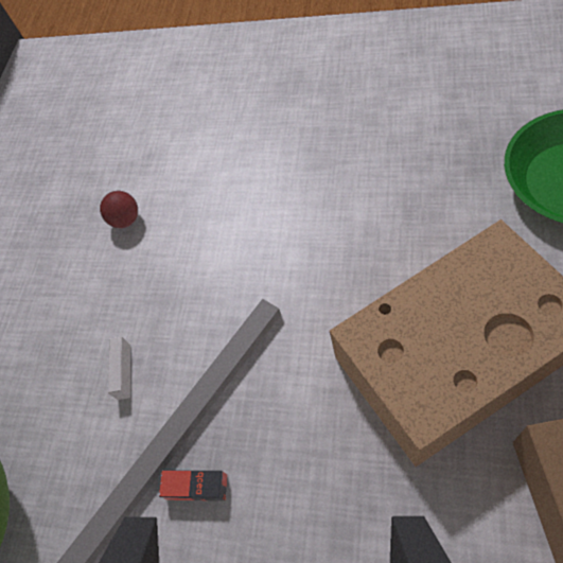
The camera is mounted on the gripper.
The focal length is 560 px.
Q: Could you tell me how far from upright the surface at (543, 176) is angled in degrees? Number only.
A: 90
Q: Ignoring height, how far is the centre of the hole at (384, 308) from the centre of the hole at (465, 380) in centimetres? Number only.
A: 8.0
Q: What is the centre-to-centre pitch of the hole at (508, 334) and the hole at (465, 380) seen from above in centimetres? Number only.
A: 4.9
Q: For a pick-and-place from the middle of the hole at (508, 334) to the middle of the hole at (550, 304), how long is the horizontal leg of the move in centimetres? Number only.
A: 4.0
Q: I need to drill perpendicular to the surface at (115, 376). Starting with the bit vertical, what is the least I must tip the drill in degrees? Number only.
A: 2
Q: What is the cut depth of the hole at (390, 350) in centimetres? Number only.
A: 0.7
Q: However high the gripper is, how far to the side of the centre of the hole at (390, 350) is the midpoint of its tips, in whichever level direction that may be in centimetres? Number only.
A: 15.5
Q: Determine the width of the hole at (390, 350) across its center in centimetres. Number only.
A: 2.0
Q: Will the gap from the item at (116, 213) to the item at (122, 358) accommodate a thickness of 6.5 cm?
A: yep
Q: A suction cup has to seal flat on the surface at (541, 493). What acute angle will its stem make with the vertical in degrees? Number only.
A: 90
